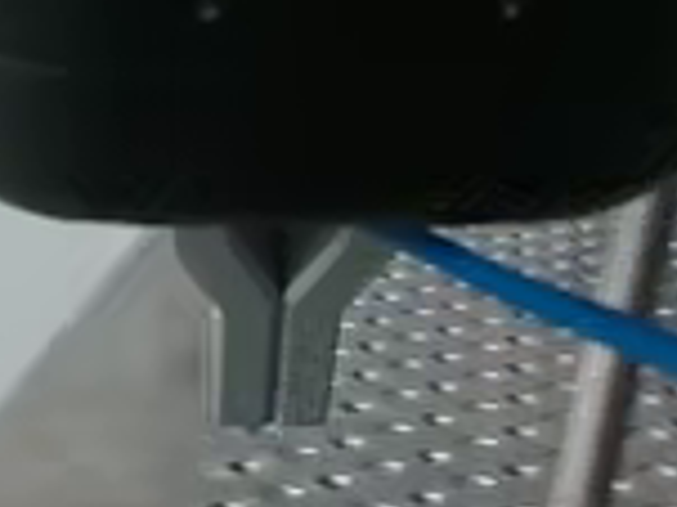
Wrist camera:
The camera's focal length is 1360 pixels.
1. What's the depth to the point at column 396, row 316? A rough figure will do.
About 40 cm.
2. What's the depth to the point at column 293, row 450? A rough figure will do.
About 31 cm.
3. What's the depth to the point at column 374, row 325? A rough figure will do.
About 39 cm.
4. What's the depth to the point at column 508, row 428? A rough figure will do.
About 34 cm.
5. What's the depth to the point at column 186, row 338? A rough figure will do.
About 37 cm.
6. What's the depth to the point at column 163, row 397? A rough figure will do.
About 33 cm.
